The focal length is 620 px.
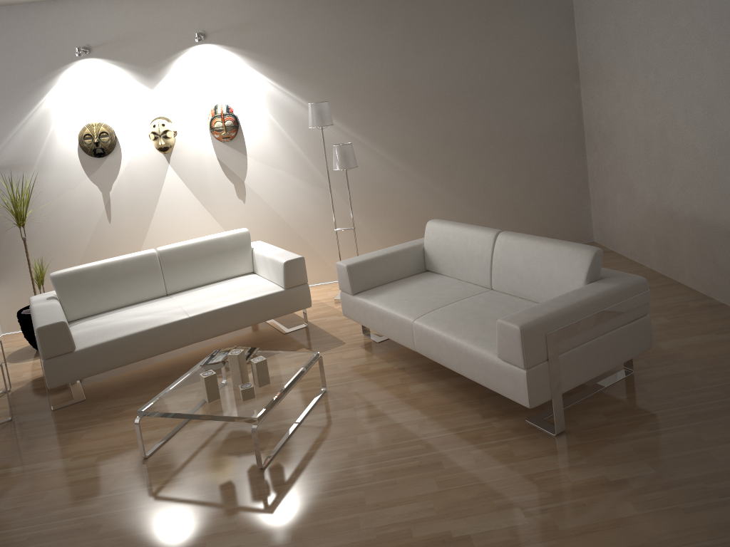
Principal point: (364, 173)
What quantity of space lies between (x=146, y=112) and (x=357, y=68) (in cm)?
189

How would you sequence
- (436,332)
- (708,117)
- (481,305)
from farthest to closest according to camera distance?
(708,117)
(481,305)
(436,332)

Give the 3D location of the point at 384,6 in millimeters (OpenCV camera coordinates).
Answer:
(174, -1483, 5540)

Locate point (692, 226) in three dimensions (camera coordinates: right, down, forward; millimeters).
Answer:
(2295, 373, 4373)

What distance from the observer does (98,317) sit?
14.2 feet

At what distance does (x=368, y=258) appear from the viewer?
4250 mm

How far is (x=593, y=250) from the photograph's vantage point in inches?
127

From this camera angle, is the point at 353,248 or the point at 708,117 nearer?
the point at 708,117

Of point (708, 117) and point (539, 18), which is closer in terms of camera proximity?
point (708, 117)

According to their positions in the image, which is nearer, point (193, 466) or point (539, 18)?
point (193, 466)

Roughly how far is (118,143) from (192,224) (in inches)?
37.4

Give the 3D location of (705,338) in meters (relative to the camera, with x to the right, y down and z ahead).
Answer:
(2.01, 0.97, 3.68)

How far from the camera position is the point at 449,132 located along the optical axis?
5.73 metres

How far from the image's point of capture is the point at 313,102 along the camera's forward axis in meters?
5.12

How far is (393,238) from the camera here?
5790 mm

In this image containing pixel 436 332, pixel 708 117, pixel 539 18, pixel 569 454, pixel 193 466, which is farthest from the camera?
pixel 539 18

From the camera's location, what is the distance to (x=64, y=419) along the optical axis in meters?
3.74

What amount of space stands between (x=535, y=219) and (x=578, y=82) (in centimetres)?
133

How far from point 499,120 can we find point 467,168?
53cm

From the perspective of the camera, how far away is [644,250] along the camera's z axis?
507cm

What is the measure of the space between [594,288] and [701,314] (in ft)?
4.64

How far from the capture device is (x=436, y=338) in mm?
3350

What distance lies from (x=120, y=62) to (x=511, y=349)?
414 centimetres
